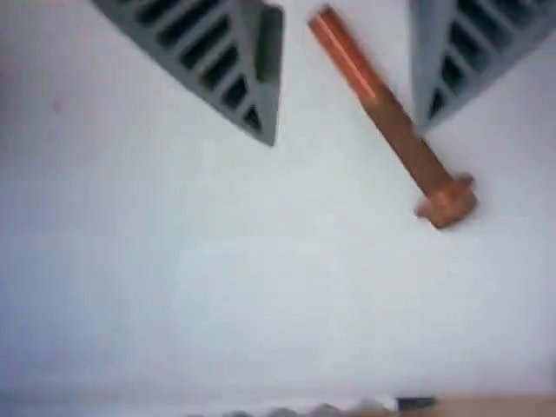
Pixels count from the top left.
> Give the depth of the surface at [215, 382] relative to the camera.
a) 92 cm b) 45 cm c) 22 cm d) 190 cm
c
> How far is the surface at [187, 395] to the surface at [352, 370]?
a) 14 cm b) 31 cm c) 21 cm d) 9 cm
d
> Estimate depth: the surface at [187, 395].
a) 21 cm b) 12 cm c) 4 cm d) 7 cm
a
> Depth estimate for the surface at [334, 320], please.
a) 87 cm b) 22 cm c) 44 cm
b
